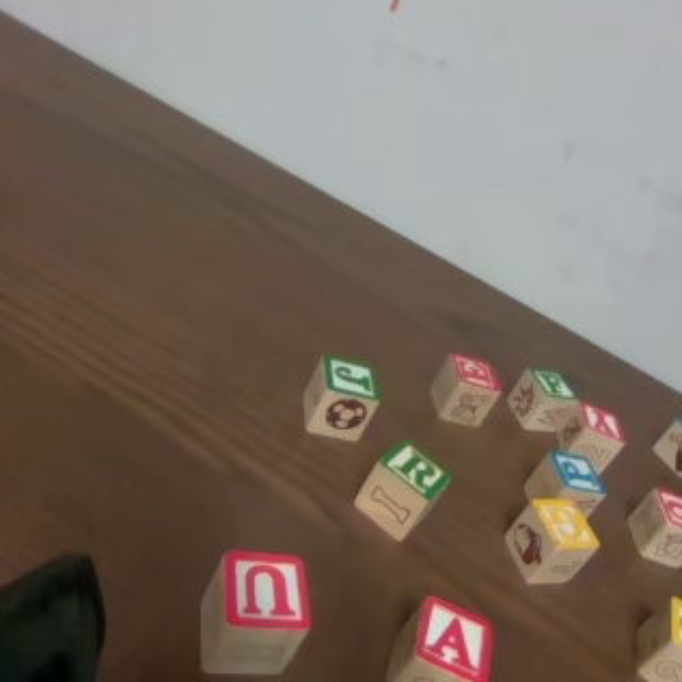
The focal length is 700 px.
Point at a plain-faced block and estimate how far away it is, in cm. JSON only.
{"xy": [255, 603], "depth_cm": 24.0}
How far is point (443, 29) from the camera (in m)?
0.55
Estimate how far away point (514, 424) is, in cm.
46.2
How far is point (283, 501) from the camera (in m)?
0.32
